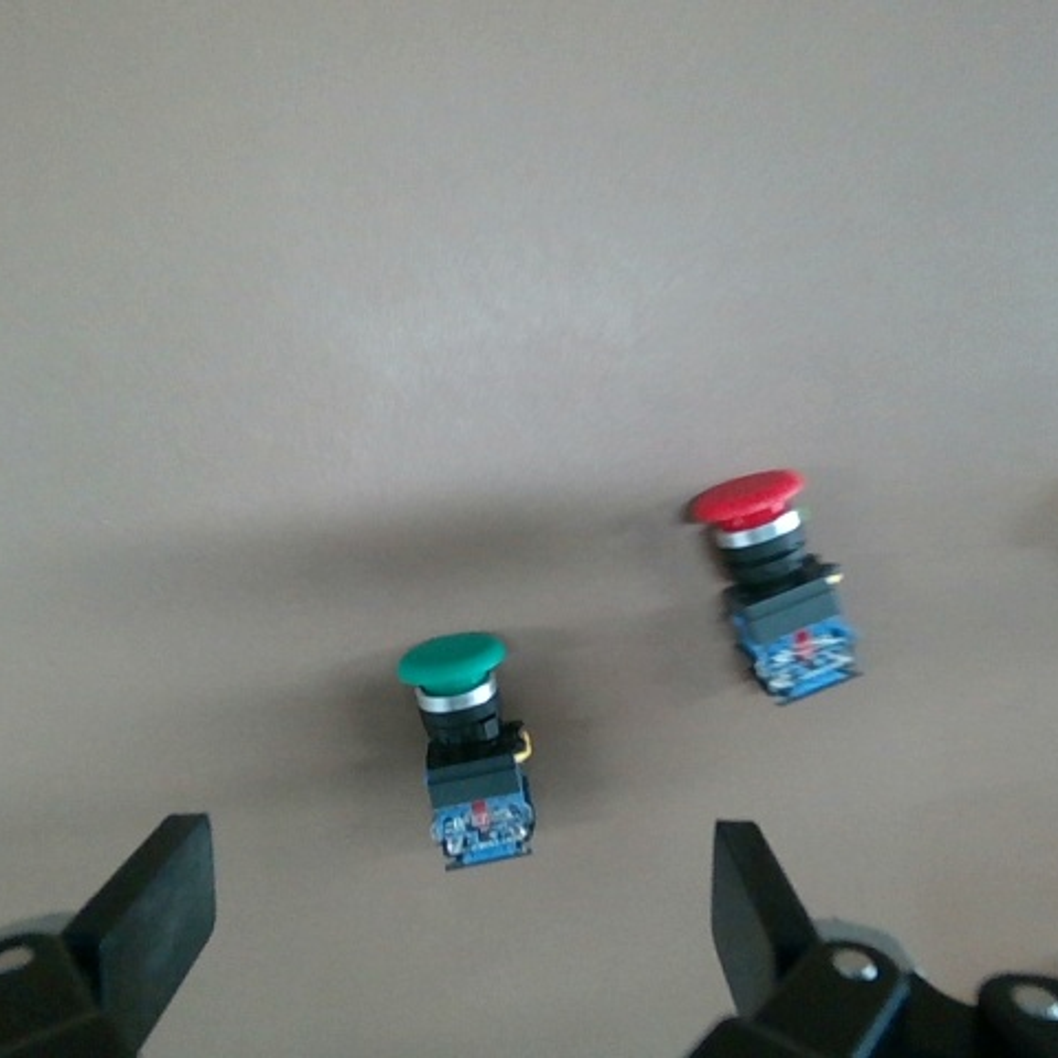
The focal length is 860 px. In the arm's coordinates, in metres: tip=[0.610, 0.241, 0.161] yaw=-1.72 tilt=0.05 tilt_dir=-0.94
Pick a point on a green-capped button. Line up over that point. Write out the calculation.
Green-capped button: pixel (446, 666)
Going straight down, the gripper lands at: (481, 670)
Offset right in the picture ≈ -0.012 m
Offset up in the picture ≈ 0.000 m
Picture right, in the arm's axes = (cos(yaw), sin(yaw)) = (cos(-1.72), sin(-1.72)) = (-0.149, -0.989)
Picture up, in the arm's axes = (-sin(yaw), cos(yaw)) = (0.989, -0.149)
Move = offset right * picture right + offset up * picture up = -0.012 * (-0.149, -0.989) + 0.000 * (0.989, -0.149) = (0.002, 0.012) m
New position = tip + move = (0.610, 0.241) + (0.002, 0.012) = (0.612, 0.253) m
Distance to move = sqrt(0.002^2 + 0.012^2) = 0.012 m
Lined up before the move (within 0.02 m)? 0.012 < 0.02, so yes
